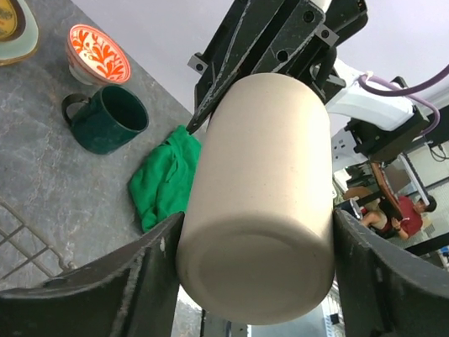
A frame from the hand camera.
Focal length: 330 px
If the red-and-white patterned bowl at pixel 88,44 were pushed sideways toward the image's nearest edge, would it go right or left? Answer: left
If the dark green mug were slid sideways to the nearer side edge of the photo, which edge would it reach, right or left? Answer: left
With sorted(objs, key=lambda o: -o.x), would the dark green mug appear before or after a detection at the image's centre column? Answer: after
